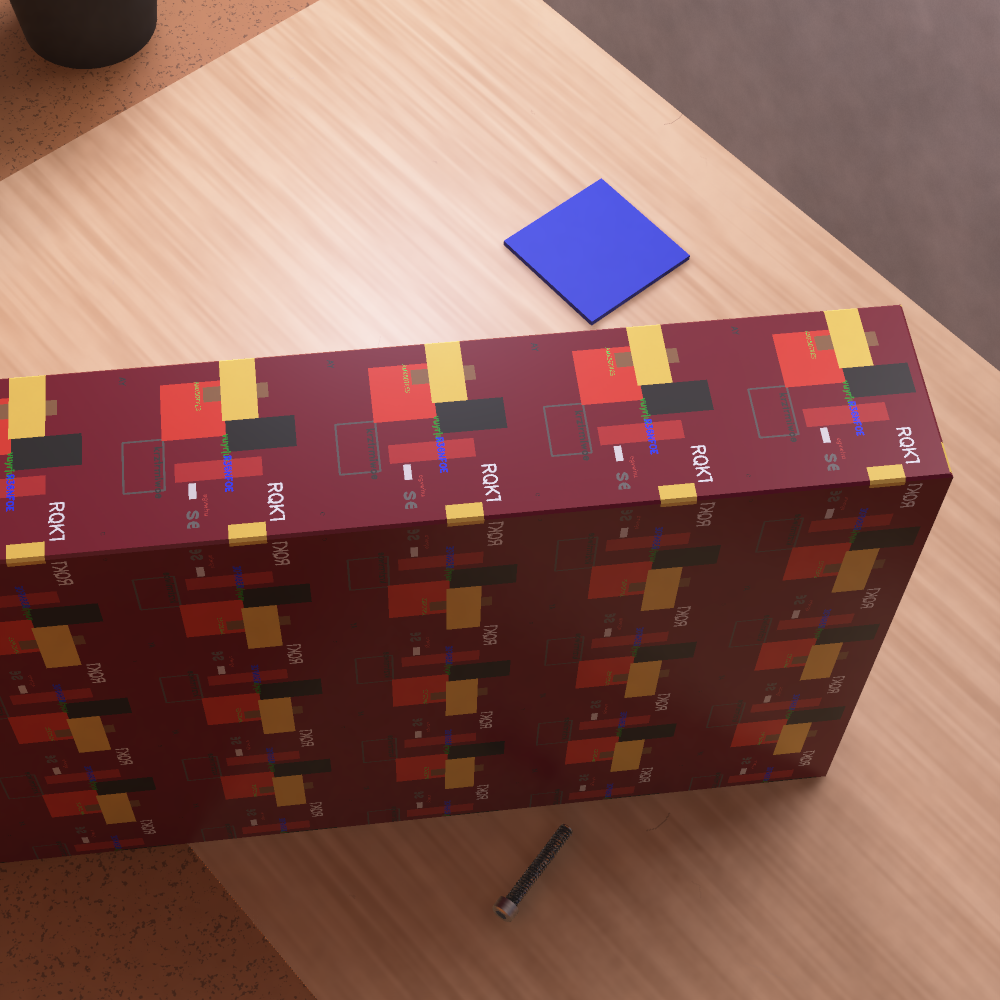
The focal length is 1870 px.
Q1. What is the depth value of the bolt at 531,875? In cm, please.
A1. I'd estimate 60.6 cm.

Q2. Quick one: depth of the point at 702,686? In cm, please.
A2. Looks like 56.2 cm.

Q3. Distance of the point at 646,252 from camera < 130 cm?
A3. yes

Q4. From where this photo was taken, how far away is the tile at 596,251? In cm, please.
A4. Roughly 75.1 cm.

Q5. The point at 690,843: less than 26 cm from camera?
A5. no

Q6. Estimate the camera's range to the point at 368,597. In cm, please.
A6. The point at 368,597 sits about 49.1 cm away.

Q7. Given the point at 458,808 and the point at 742,622, return the one farther from the camera.
A7. That would be the point at 458,808.

Q8. Depth to the point at 160,942, please. In cm, please.
A8. Its depth is about 59.7 cm.

